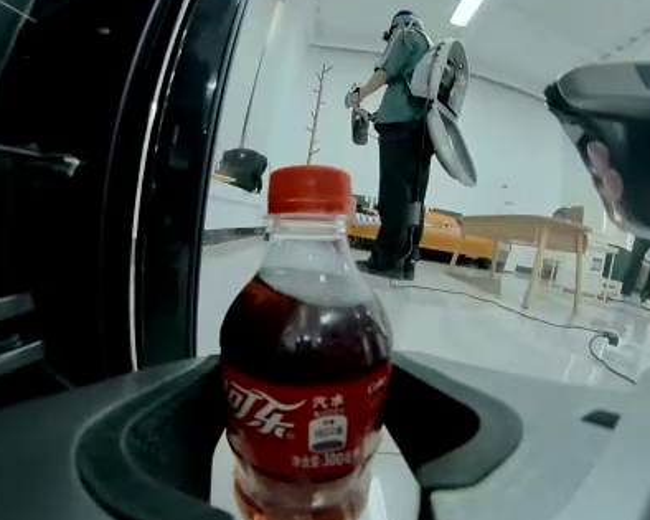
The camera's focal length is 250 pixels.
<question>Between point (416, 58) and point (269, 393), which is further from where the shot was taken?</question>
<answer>Point (416, 58), it's more distant.</answer>
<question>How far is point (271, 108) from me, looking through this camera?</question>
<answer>202.9 cm from the camera.</answer>
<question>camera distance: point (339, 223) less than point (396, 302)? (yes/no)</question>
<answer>yes</answer>
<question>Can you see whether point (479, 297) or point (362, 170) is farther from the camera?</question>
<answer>Point (362, 170), it's more distant.</answer>
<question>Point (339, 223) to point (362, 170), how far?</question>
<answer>Straight line: 322.7 cm.</answer>
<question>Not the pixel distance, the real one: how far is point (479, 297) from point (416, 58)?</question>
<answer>My estimate is 128.3 cm.</answer>
